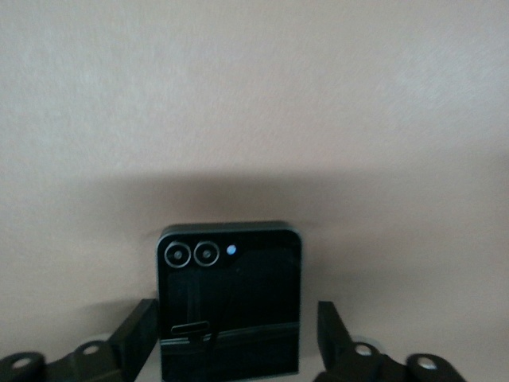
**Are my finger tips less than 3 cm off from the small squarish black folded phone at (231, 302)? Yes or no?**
Yes

